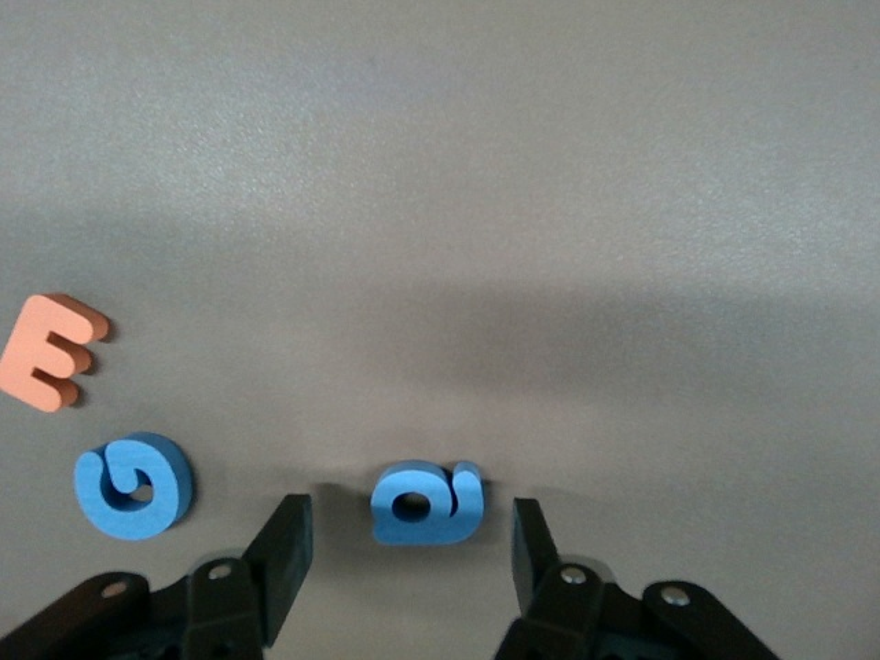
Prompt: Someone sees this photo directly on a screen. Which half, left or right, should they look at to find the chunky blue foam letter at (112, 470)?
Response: Left.

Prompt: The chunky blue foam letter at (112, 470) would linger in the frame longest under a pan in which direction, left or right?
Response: Left.

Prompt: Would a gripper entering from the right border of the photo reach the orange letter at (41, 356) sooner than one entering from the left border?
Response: No.

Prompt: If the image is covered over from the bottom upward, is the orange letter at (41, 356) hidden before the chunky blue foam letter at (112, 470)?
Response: No.

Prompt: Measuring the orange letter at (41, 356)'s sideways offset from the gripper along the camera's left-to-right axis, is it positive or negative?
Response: Negative.

